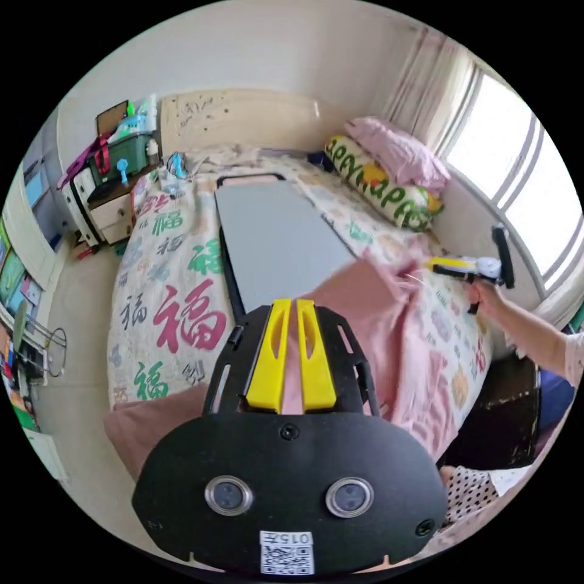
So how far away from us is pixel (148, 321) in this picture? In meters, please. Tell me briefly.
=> The camera sees pixel (148, 321) at a depth of 0.311 meters.
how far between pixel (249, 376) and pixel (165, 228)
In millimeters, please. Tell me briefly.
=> Pixel (249, 376) and pixel (165, 228) sit about 653 millimeters from each other.
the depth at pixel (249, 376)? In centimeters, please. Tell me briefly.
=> From the viewpoint of this photo, pixel (249, 376) is 6.9 centimeters away.
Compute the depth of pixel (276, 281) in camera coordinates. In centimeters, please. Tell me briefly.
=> In camera coordinates, pixel (276, 281) has a depth of 42.8 centimeters.
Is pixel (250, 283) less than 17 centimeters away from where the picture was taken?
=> No
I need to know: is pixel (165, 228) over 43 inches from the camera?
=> No
